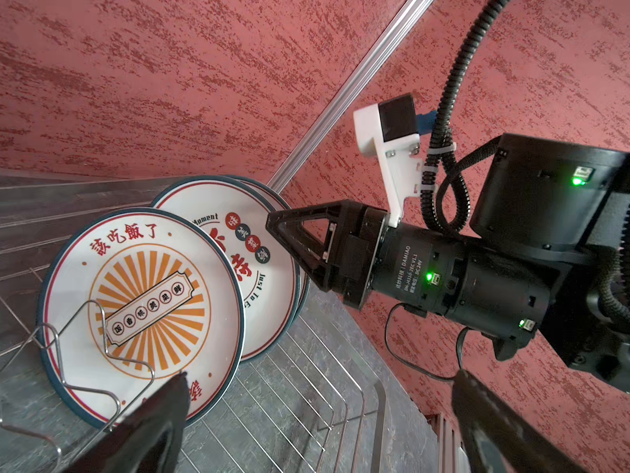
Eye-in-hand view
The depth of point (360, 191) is 712 mm.
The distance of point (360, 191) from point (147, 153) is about 482 mm.
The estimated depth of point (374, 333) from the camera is 727 mm.
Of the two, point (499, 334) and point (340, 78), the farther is point (340, 78).
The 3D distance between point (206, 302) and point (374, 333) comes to 589 mm.
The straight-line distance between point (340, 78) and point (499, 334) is 643 mm.
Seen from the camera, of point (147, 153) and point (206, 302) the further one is point (147, 153).
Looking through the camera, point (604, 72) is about 481 mm away.
